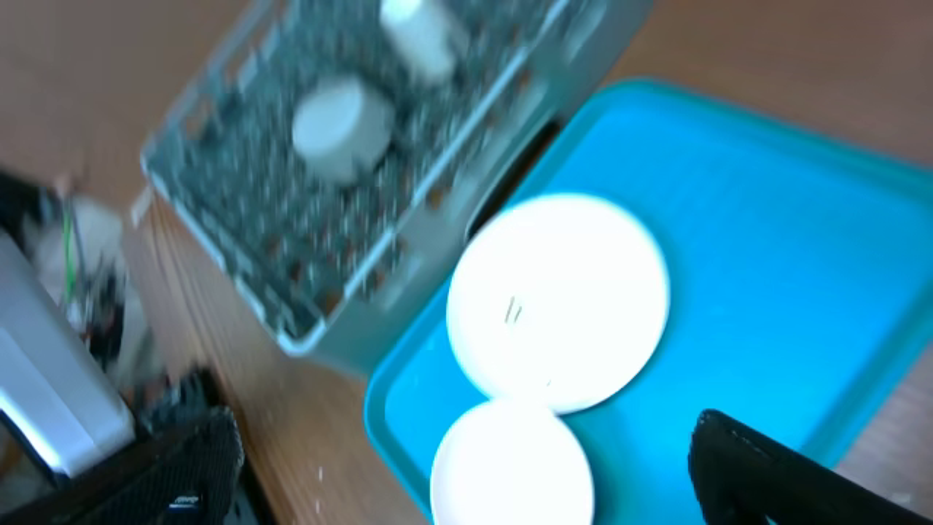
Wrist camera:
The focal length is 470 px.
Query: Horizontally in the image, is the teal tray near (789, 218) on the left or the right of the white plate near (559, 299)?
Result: Right
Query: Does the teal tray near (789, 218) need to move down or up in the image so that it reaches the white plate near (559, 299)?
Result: Down
